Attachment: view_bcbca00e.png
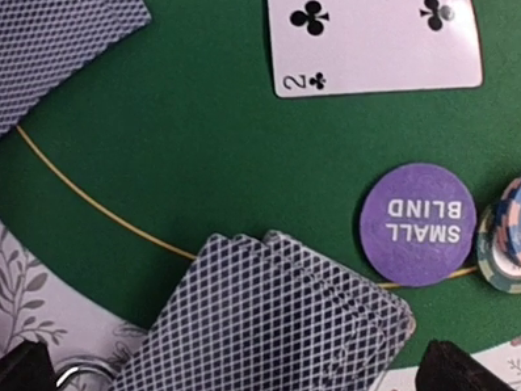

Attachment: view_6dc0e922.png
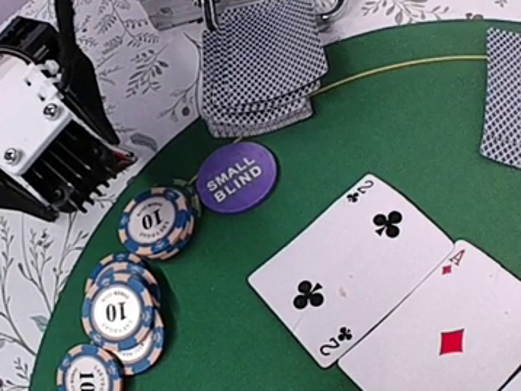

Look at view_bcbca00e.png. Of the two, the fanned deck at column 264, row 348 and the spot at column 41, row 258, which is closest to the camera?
fanned deck at column 264, row 348
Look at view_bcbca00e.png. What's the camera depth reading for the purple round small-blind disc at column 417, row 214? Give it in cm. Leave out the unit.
16.1
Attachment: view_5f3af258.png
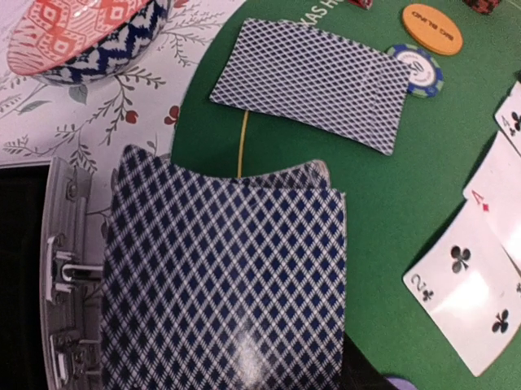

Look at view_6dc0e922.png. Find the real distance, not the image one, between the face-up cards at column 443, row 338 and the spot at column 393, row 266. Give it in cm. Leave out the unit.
4.1
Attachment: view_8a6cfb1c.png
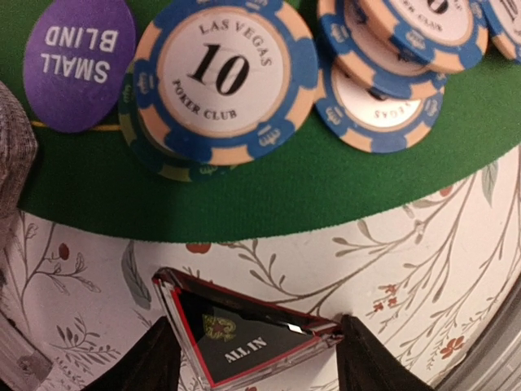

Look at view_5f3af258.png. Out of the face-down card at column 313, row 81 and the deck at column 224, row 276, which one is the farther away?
face-down card
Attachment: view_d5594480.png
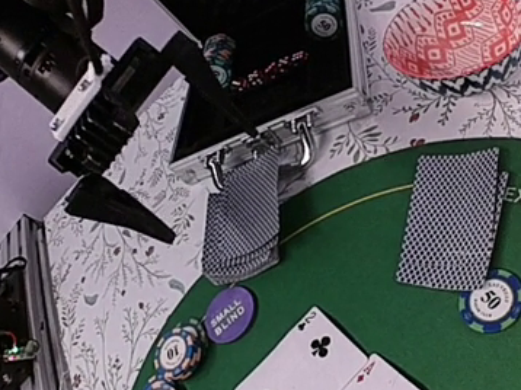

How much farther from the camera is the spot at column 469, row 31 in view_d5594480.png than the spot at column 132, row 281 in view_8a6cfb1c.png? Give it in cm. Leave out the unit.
28.5
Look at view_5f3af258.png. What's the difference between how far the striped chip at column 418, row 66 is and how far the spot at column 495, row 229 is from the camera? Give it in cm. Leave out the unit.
2.4
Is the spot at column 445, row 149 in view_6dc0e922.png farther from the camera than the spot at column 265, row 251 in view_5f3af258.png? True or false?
True.
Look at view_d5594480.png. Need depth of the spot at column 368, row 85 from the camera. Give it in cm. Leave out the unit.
43.6
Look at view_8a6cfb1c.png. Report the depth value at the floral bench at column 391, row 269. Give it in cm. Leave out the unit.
8.5
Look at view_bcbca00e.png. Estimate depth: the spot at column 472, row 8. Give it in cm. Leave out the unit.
16.3
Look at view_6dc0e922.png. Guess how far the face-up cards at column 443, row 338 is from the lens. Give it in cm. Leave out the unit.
20.1
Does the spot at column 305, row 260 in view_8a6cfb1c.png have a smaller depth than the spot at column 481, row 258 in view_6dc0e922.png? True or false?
True.
